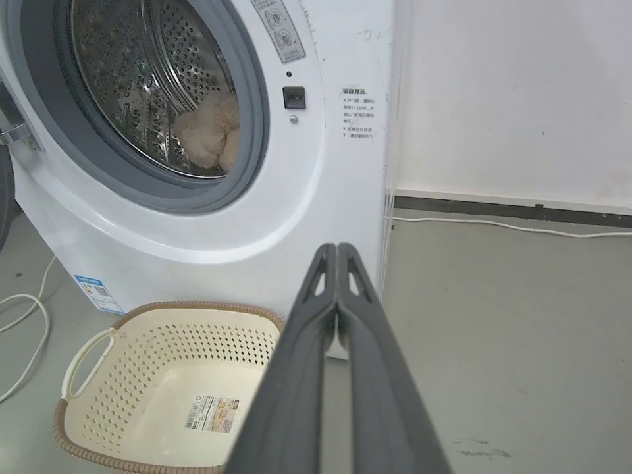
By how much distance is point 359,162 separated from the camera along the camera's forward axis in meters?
0.327

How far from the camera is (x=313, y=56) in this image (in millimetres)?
294

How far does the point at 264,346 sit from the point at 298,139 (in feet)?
1.231

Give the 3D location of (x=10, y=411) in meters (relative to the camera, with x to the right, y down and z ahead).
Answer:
(-0.569, 0.325, 0.590)

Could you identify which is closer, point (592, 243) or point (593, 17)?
point (593, 17)

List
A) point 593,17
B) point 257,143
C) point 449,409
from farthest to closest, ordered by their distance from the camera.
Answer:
point 593,17 > point 449,409 > point 257,143

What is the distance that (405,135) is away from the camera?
82.7cm

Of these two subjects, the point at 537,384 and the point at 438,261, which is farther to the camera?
the point at 438,261

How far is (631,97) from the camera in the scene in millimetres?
639

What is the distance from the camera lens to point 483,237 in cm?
84.2

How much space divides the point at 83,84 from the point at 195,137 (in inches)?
8.18

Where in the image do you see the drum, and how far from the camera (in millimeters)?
(192, 63), 630 millimeters

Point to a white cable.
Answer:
(521, 228)

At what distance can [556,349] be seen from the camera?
1.931 feet

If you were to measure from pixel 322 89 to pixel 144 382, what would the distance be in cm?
58.2

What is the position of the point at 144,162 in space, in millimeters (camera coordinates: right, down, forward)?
(-280, -121, 531)

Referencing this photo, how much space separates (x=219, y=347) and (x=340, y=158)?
440 mm

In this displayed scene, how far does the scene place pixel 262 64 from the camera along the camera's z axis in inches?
12.40

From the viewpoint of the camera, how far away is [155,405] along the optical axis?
1.876 feet
